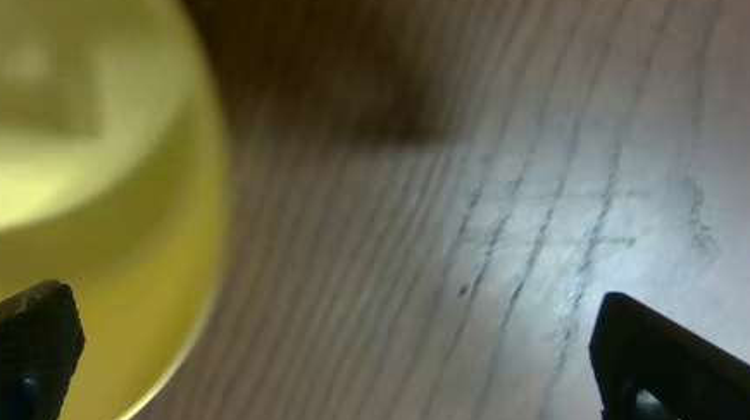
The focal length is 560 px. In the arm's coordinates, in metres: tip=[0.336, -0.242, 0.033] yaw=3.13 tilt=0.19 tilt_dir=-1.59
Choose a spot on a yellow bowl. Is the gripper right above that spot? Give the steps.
Yellow bowl: pixel (6, 143)
Going straight down, the gripper lands at: (328, 227)
Gap right in the picture ≈ -0.077 m
Gap up in the picture ≈ 0.022 m
Picture right, in the arm's axes = (cos(yaw), sin(yaw)) = (cos(3.13), sin(3.13)) = (-1.000, 0.012)
Picture up, in the arm's axes = (-sin(yaw), cos(yaw)) = (-0.012, -1.000)
Move = gap right · picture right + gap up · picture up = -0.077 · (-1.000, 0.012) + 0.022 · (-0.012, -1.000) = (0.077, -0.023) m
Target = tip + move = (0.336, -0.242) + (0.077, -0.023) = (0.413, -0.265) m
Distance to move = √(0.077² + (-0.023)²) = 0.080 m
Lined up (within 0.02 m)? 0.080 ≥ 0.02, so no
